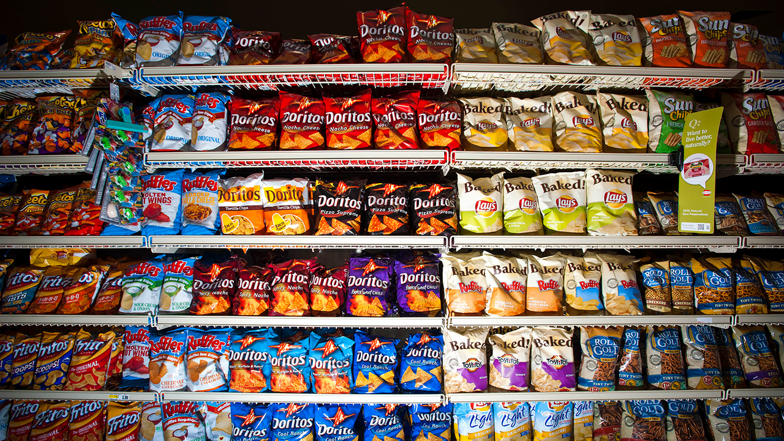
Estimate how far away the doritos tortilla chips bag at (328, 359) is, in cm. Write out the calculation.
Opposite edges: (331, 336), (331, 393)
Physical span: about 33.3 cm
Apparent span = 393 - 336 = 57 px
Focal length: about 310 px
Distance from the camera = focal length * physical span / apparent span = 310 * 33.3 / 57 = 181.1 cm
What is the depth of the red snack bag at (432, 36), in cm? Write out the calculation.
Opposite edges: (429, 14), (429, 63)
Physical span: about 26.8 cm
Apparent span = 63 - 14 = 49 px
Distance from the camera = focal length * physical span / apparent span = 310 * 26.8 / 49 = 169.6 cm
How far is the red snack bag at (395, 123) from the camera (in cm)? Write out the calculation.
Opposite edges: (402, 91), (402, 149)
Physical span: about 32.3 cm
Apparent span = 149 - 91 = 58 px
Distance from the camera = focal length * physical span / apparent span = 310 * 32.3 / 58 = 172.6 cm
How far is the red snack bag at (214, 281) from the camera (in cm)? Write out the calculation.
Opposite edges: (204, 255), (204, 315)
Physical span: about 34.3 cm
Apparent span = 315 - 255 = 60 px
Distance from the camera = focal length * physical span / apparent span = 310 * 34.3 / 60 = 177.2 cm
